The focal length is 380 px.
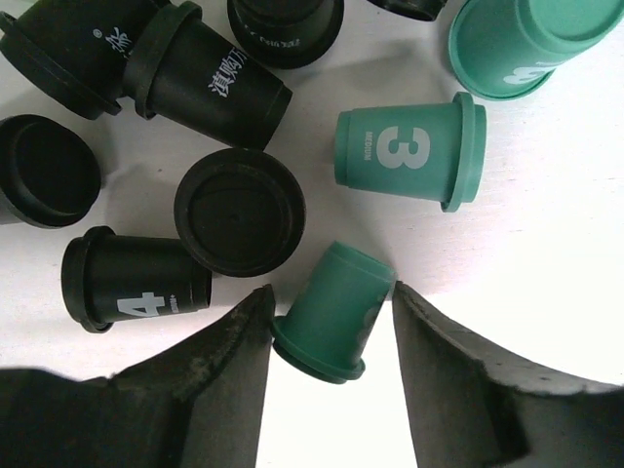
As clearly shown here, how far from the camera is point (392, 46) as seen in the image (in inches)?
4.88

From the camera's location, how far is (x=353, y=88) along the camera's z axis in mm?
128

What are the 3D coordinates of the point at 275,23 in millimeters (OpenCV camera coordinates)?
(-9, -51, 91)

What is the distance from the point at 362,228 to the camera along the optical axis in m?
0.141

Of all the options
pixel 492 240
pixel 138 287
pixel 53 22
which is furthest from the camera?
pixel 492 240

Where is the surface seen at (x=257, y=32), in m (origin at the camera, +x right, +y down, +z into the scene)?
(-0.014, -0.054, 0.100)

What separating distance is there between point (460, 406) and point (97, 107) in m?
0.123

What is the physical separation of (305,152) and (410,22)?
53 millimetres

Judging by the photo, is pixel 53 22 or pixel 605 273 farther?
pixel 605 273

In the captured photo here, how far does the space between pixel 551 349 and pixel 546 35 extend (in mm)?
121

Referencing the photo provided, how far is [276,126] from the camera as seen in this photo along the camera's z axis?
0.113 metres

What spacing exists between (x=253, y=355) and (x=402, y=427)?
0.099 metres

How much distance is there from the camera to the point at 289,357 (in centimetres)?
12.2

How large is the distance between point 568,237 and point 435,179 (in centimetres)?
7.1

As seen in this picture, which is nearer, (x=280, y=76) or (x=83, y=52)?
(x=83, y=52)

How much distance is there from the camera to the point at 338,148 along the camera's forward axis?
0.370 feet

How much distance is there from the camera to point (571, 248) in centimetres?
14.1

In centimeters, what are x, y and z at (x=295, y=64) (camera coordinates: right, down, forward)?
(-0.5, -5.4, 12.0)

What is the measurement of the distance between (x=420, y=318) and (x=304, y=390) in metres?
0.081

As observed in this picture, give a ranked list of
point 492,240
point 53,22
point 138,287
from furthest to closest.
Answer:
1. point 492,240
2. point 138,287
3. point 53,22

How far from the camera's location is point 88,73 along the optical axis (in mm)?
104

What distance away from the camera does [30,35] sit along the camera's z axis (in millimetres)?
98

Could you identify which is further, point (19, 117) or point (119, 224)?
point (119, 224)
